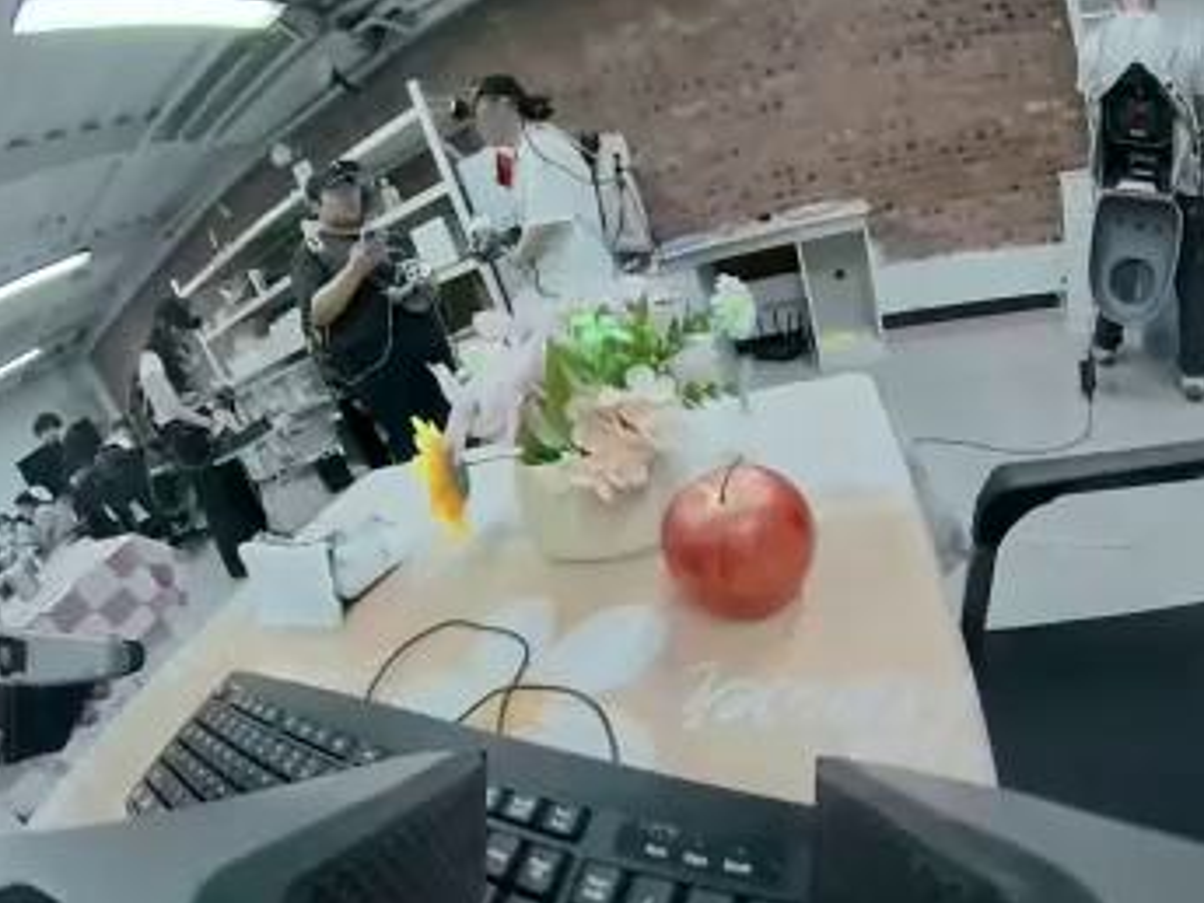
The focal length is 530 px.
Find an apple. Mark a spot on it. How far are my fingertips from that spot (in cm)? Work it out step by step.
Where the fingertips would meet: at (613, 750), depth ≈ 10.7 cm
Apple: at (740, 537), depth ≈ 24.6 cm
Forward = object depth - fingertip depth = 24.6 - 10.7 = 13.9 cm
Right of the fingertips ≈ 5.2 cm
Down from the fingertips ≈ -3.6 cm
Distance = √(forward² + right² + down²) = √(13.9² + 5.2² + (-3.6)²) = 15.3 cm
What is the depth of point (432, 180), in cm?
296.6
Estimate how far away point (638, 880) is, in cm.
15.3
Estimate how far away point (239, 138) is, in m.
2.779
